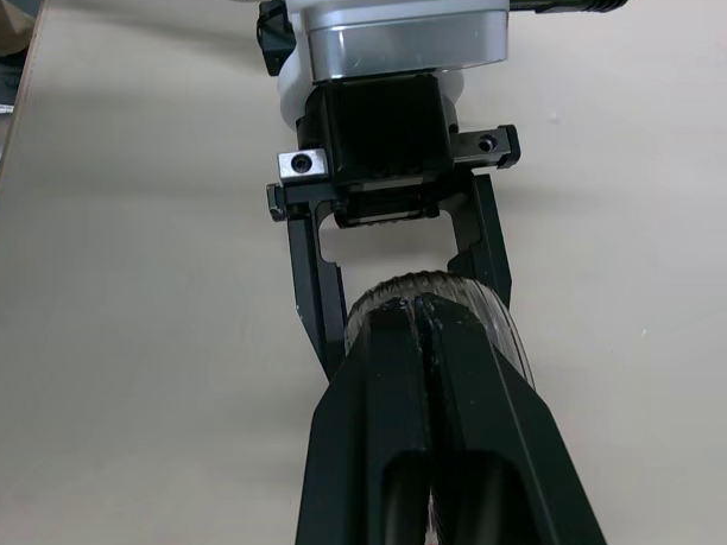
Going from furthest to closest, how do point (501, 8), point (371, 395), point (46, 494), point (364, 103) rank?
point (46, 494)
point (364, 103)
point (501, 8)
point (371, 395)

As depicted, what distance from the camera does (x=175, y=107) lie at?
0.760 feet

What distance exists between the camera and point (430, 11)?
0.091 m

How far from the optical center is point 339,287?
5.85 inches

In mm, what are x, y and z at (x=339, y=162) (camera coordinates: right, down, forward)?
(-7, -32, 137)

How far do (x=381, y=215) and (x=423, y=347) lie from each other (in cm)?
10.2

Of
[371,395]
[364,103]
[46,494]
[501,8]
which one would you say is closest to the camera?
[371,395]

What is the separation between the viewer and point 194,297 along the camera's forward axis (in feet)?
0.690

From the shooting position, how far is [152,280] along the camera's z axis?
0.212 metres

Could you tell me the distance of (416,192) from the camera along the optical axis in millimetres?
163

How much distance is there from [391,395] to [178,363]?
0.546 ft

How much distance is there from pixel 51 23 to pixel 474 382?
0.287 metres

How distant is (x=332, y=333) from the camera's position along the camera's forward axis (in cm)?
14.5

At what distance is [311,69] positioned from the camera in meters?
0.099

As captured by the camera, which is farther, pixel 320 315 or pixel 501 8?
pixel 320 315

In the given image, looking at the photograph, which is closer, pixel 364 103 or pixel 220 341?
pixel 364 103

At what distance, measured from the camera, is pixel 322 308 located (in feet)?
0.480

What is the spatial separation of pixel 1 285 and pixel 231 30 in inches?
6.53

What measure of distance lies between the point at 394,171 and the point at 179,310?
12.6 centimetres

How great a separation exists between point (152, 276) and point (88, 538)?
0.361 feet

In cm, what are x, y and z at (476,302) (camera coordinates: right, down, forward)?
(2.8, 0.7, 11.4)

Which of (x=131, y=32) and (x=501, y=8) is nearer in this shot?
(x=501, y=8)

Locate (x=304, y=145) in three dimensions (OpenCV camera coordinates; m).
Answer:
(-0.020, -0.042, 0.156)
